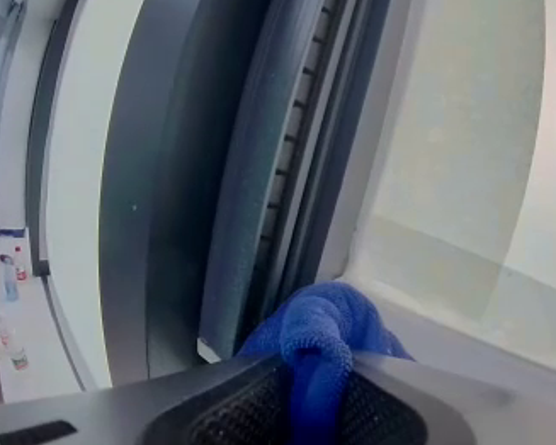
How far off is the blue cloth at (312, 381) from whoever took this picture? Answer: It's about 8.3 cm away.
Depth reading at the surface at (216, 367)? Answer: That's 8.4 cm.
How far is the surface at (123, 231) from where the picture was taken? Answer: The camera is 12.3 cm from the surface at (123, 231).
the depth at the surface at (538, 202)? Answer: The camera is 9.7 cm from the surface at (538, 202).
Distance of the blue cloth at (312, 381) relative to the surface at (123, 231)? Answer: Just about 11.2 cm.
